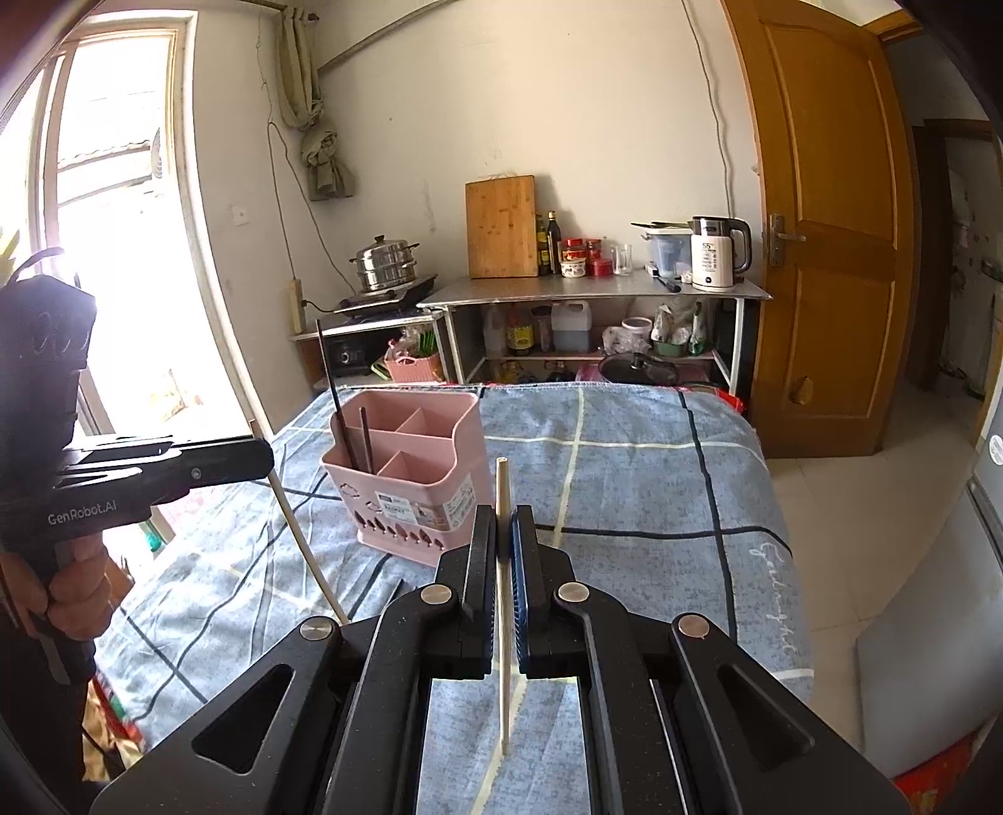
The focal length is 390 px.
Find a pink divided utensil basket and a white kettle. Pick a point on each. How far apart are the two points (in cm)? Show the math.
Pink divided utensil basket: pixel (412, 510), depth ≈ 32.5 cm
White kettle: pixel (715, 259), depth ≈ 96.8 cm
Difference in the image plane ≈ 93.2 cm
Depth difference = 96.8 − 32.5 = 64.3 cm
Distance = √(difference in the image plane² + depth difference²) = √(93.2² + 64.3²) = 113.2 cm
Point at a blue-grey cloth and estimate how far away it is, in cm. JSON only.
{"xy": [652, 485], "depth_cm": 39.6}
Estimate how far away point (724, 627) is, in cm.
23.7
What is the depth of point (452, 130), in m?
1.33
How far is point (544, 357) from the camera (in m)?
1.61
